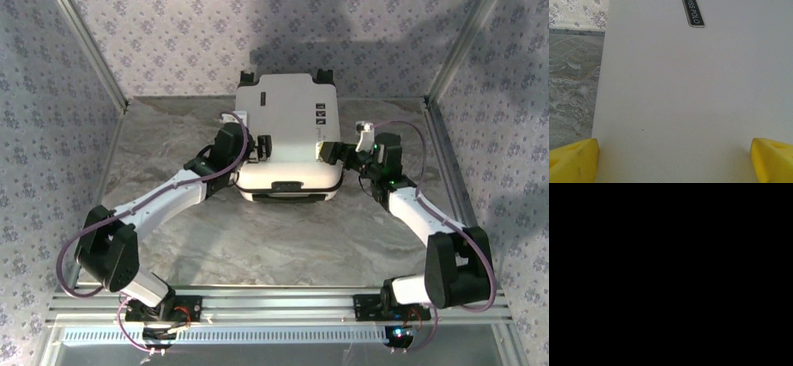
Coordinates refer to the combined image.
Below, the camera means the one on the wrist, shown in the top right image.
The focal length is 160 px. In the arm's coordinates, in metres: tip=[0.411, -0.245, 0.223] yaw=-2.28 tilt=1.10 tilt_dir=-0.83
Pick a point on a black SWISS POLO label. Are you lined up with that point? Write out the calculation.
Black SWISS POLO label: at (692, 16)
Where the gripper would land if lowered vertically: (673, 150)
Error right in the picture ≈ 0.015 m
Error up in the picture ≈ 0.119 m
Picture right, in the arm's axes = (cos(yaw), sin(yaw)) = (cos(-2.28), sin(-2.28)) = (-0.651, -0.759)
Picture up, in the arm's axes = (-sin(yaw), cos(yaw)) = (0.759, -0.651)
Move = error right * picture right + error up * picture up = 0.015 * (-0.651, -0.759) + 0.119 * (0.759, -0.651) = (0.081, -0.089) m
New position = tip + move = (0.411, -0.245) + (0.081, -0.089) = (0.492, -0.334) m
Distance to move = sqrt(0.081^2 + (-0.089)^2) = 0.120 m
Lined up (within 0.02 m)? 0.120 >= 0.02, so no
